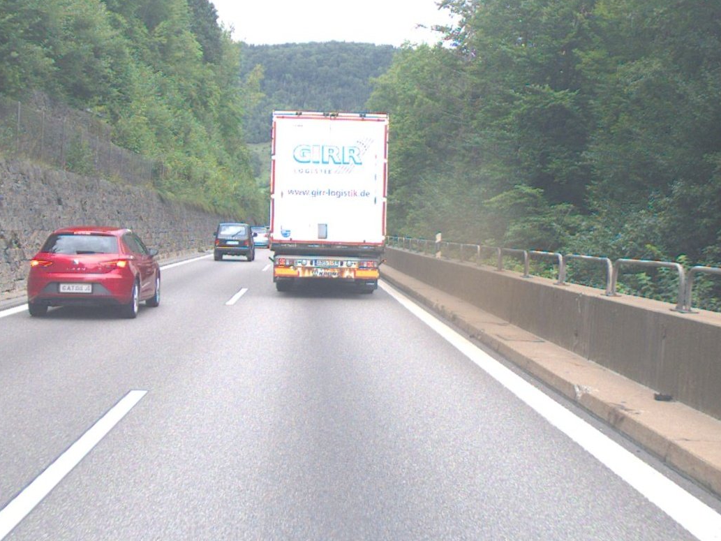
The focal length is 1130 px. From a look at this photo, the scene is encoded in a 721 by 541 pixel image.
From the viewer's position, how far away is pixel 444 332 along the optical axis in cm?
1724

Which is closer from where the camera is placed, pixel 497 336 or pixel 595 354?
pixel 595 354

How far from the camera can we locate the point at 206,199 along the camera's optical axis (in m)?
72.9

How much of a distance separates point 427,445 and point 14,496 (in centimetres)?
306

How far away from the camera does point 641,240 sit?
28201 mm

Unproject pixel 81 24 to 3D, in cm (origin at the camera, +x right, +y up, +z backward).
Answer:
(-952, 798, -3801)

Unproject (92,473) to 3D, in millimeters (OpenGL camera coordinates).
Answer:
(-1665, -1200, -7020)

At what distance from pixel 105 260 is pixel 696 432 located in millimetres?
10989

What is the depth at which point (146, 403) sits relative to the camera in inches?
383

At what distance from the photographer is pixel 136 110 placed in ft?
182

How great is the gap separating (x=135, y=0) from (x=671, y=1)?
57.2 metres

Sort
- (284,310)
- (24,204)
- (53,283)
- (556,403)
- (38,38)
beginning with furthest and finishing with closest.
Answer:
(38,38) → (24,204) → (284,310) → (53,283) → (556,403)

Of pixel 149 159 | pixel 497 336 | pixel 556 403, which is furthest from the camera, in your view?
pixel 149 159

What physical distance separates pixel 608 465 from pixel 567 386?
11.3ft

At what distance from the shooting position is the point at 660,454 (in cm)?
799

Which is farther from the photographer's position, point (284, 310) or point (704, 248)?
point (704, 248)

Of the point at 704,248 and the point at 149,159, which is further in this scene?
the point at 149,159

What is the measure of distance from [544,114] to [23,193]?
2491 cm

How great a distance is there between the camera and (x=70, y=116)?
128 ft

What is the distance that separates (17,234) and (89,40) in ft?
54.0

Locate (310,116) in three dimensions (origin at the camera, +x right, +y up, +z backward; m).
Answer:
(-1.07, 3.13, -24.03)

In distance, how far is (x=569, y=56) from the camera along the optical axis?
152 ft

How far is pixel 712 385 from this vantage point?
9.06 metres
